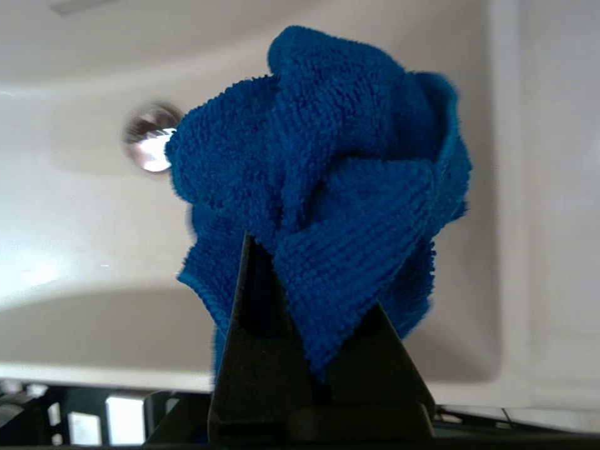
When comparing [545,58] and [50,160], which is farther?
[50,160]

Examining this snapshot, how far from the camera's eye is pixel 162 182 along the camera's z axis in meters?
0.413

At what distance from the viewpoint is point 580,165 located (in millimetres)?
273

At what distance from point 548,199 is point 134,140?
1.212 ft

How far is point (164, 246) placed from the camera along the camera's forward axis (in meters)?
0.411

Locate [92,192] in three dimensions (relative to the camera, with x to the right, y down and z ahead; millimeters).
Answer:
(-231, -36, 426)

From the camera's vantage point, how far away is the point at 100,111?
41.3 centimetres

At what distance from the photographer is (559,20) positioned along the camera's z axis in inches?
10.43

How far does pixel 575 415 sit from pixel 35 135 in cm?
55.3

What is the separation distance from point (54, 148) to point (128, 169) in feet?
0.306

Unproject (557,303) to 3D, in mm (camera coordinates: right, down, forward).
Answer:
(174, 53, 288)

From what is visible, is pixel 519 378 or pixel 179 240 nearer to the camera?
pixel 519 378

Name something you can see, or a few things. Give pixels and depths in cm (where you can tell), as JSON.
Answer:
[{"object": "towel", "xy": [326, 182]}, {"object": "basin", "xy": [4, 212], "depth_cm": 42.6}]

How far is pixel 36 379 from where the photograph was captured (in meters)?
0.345

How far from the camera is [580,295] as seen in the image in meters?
0.284

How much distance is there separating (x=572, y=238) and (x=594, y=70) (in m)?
0.106

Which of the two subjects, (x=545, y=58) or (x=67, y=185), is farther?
(x=67, y=185)

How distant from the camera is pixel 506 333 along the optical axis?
249 mm
